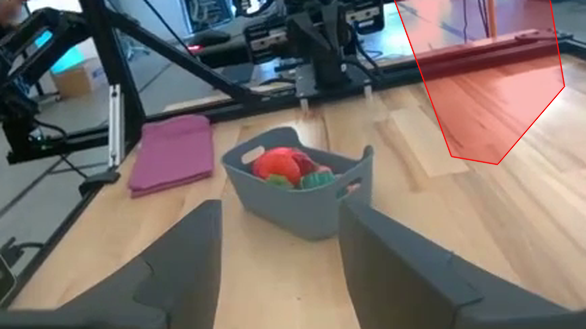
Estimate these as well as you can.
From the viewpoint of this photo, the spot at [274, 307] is 34.7 cm away.
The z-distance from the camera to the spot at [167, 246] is 7.7 cm.
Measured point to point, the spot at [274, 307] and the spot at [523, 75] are 54.7 cm apart.
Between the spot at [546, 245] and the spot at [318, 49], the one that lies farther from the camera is the spot at [318, 49].
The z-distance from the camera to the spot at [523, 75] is 68.2 cm.
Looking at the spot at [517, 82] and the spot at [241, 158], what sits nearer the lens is the spot at [241, 158].
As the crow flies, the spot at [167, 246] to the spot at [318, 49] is 49.7 cm.
